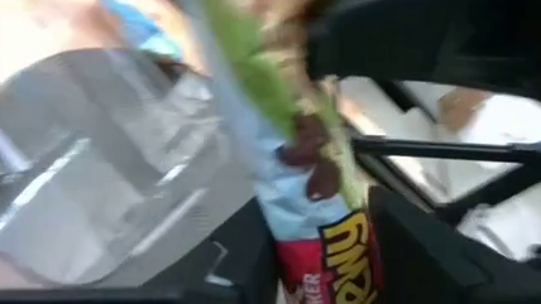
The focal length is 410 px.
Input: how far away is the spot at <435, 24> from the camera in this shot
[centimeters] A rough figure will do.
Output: 9
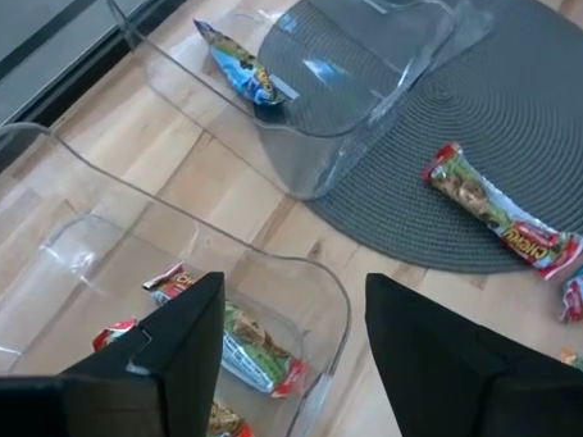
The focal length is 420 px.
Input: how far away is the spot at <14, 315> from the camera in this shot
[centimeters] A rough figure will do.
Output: 30
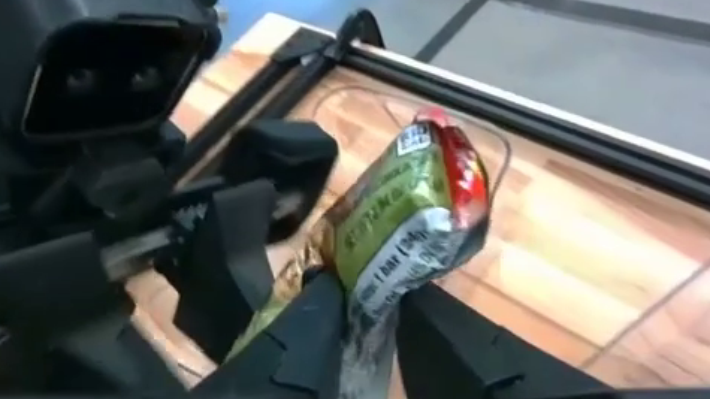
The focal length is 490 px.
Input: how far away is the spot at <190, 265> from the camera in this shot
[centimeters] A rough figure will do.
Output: 16
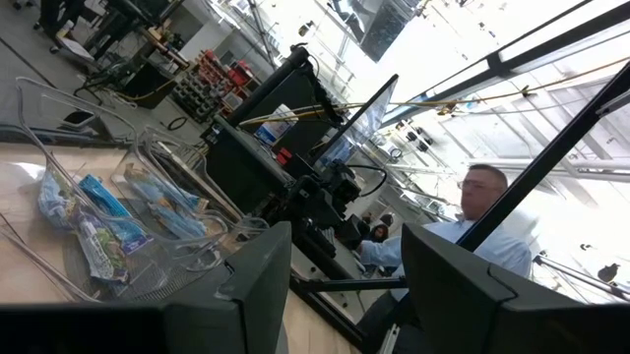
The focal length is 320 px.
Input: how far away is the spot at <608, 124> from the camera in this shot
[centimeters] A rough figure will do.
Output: 283
